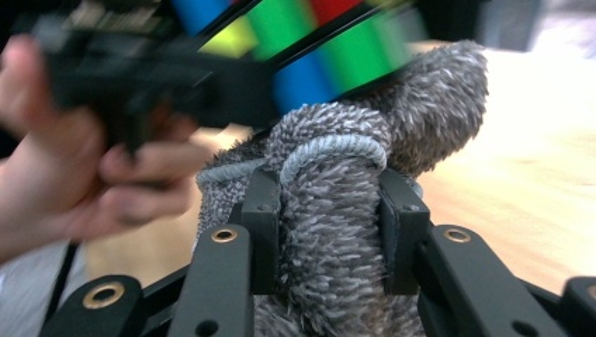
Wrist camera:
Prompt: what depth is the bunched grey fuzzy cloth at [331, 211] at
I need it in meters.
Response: About 0.077 meters.

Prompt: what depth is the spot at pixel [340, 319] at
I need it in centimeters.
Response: It's about 7.3 centimeters away.

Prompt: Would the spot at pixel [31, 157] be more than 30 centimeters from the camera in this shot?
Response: No.

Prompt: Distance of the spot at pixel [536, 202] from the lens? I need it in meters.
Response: Somewhere near 0.230 meters.

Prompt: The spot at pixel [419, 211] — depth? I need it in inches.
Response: It's 2.8 inches away.

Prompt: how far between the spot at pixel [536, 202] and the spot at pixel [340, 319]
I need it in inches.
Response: I get 9.2 inches.

